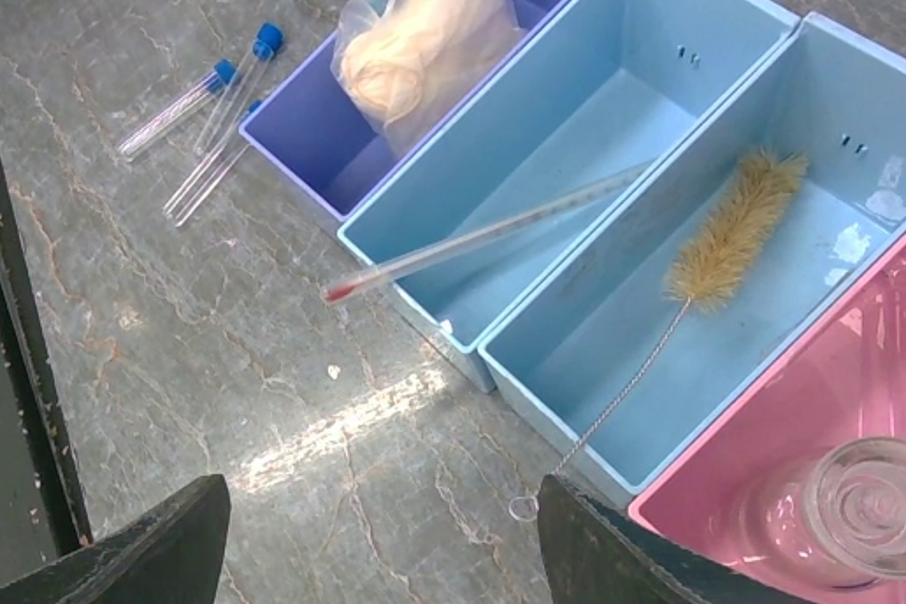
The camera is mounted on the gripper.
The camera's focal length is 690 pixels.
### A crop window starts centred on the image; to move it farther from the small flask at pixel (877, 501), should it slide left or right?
Left

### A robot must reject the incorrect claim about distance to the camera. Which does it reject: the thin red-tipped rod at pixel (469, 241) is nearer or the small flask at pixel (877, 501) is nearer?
The thin red-tipped rod is nearer

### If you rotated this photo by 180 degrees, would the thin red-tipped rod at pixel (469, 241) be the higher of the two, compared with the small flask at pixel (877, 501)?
No

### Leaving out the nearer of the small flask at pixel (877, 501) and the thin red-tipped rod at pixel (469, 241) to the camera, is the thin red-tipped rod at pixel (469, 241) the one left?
Yes

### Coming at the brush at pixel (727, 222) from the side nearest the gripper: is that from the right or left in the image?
Left

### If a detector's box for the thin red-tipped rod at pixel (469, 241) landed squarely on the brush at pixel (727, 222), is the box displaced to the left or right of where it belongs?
Right

